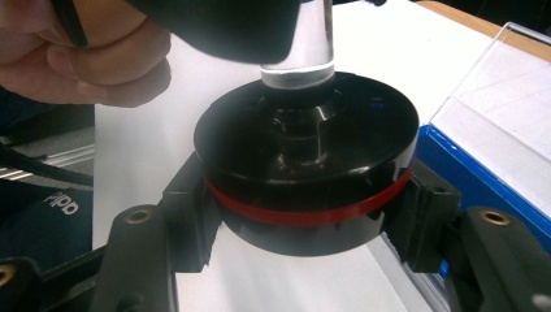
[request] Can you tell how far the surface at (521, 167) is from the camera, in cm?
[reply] 21.6 centimeters.
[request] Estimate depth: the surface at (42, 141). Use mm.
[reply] 1145 millimeters.
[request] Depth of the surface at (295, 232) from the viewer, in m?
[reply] 0.083 meters.
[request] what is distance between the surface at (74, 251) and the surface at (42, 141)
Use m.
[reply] 1.226 meters.
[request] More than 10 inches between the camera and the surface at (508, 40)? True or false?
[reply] False.
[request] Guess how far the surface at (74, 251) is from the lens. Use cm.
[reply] 22.0 centimeters.
